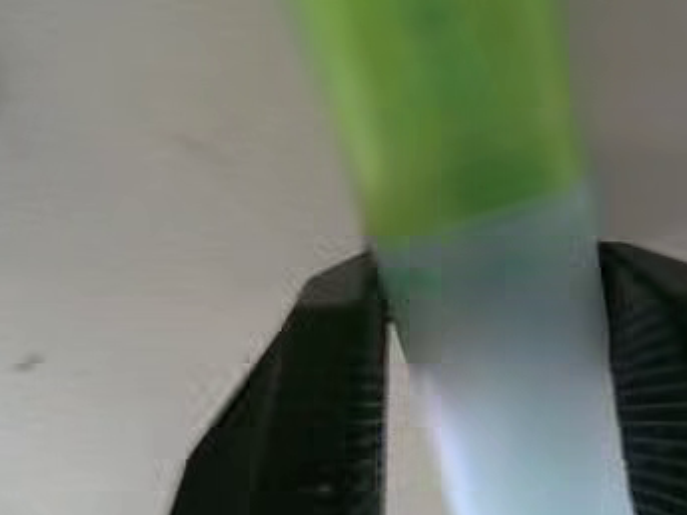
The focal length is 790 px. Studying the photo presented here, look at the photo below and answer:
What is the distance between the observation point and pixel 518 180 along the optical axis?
3.10 inches

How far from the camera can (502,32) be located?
0.074 m

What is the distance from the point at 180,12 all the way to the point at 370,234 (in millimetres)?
34

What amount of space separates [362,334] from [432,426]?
1.13 inches

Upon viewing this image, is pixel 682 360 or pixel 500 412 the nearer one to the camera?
pixel 682 360

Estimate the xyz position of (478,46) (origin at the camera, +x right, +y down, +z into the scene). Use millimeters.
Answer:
(13, -20, 74)

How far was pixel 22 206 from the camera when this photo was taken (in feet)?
0.327

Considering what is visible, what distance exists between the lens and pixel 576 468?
90 mm

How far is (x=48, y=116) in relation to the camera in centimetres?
9.5

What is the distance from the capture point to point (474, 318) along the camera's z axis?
8.4cm

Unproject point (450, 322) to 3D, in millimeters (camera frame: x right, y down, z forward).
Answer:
(12, 7, 85)

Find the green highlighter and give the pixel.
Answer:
(472,244)

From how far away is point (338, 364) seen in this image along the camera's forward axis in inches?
2.75

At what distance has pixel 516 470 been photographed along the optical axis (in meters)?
0.092

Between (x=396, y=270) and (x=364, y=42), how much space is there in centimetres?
2.4
